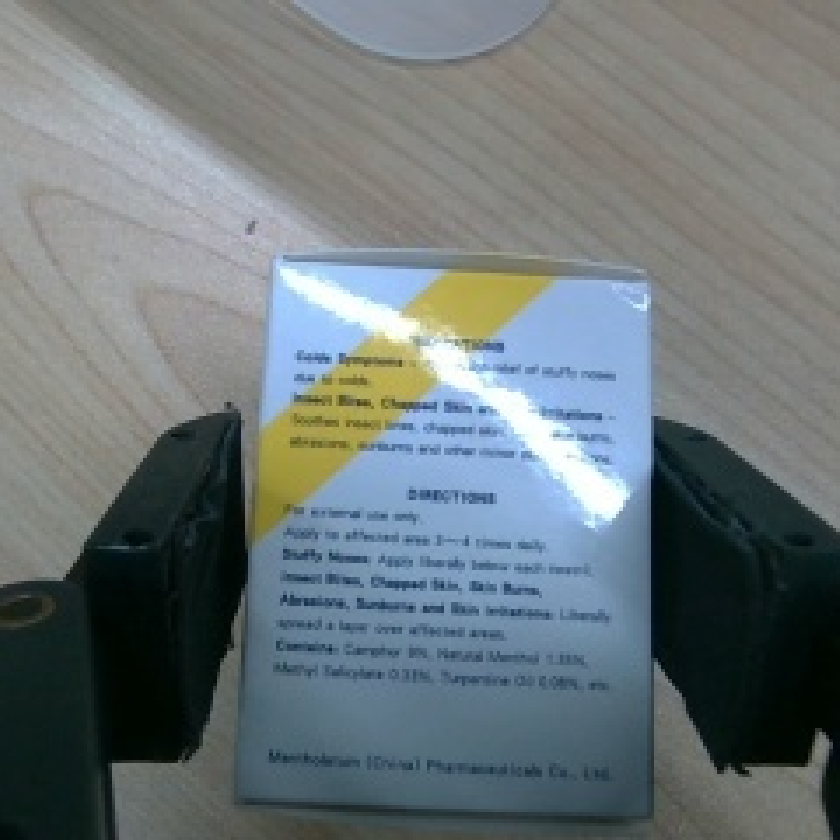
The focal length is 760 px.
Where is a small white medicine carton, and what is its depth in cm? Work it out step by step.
Location: (446, 540)
Opposite edges: (254, 525), (649, 540)
Size in the image = sqrt((649 - 254)**2 + (540 - 525)**2) = 395 px
Actual size ~ 4.3 cm
Depth = focal length * actual size / size in the image = 760 * 4.3 / 395 = 8.3 cm
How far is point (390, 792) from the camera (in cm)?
7.8
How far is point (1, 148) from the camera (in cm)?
13.9
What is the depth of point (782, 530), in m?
0.07
